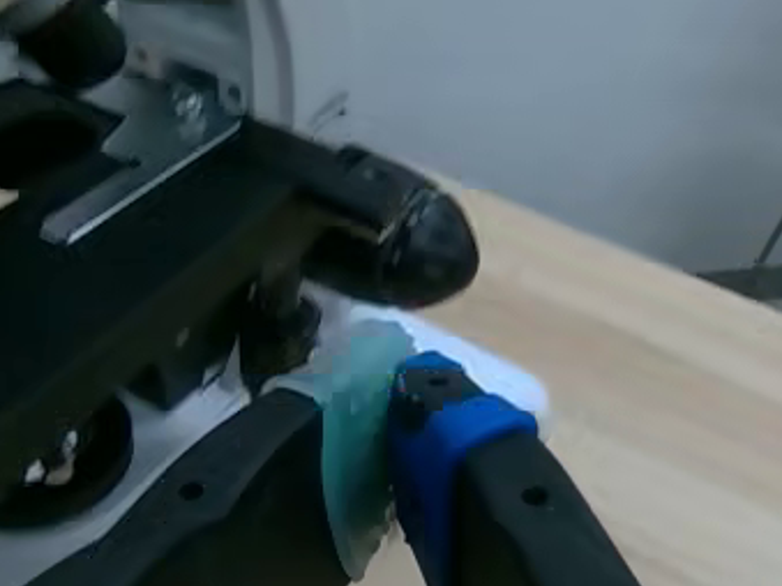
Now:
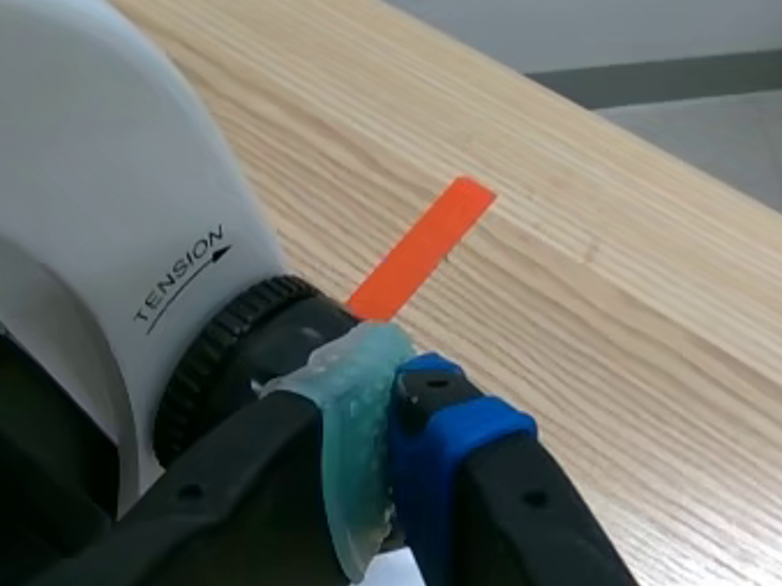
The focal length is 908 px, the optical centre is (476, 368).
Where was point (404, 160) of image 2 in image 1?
hidden
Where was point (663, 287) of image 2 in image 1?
[566, 293]
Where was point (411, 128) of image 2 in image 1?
hidden
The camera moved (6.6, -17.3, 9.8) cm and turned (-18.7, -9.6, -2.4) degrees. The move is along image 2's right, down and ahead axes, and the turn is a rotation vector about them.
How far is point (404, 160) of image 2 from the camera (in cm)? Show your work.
In image 1: hidden, so can't triangulate
Depth ~ 40.4 cm
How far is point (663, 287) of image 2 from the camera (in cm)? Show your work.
In image 1: (566, 293)
Lens distortion: small
Corrected for the turn = (566, 293) rotated by (18.7, 9.6, 2.4) degrees = (750, -26)
Parallax in y = -26 - 287 = -313 px
Pixels from centre = -26 - 368 = -394 px
Depth = (focal length * move down - pixels from centre * move ahead) / parallax = (908 * (-17.3) - (-394) * 9.8) / (-313) = (-15708.4 - (-3861.2)) / (-313) = -11847.2 / (-313) = 37.9 cm
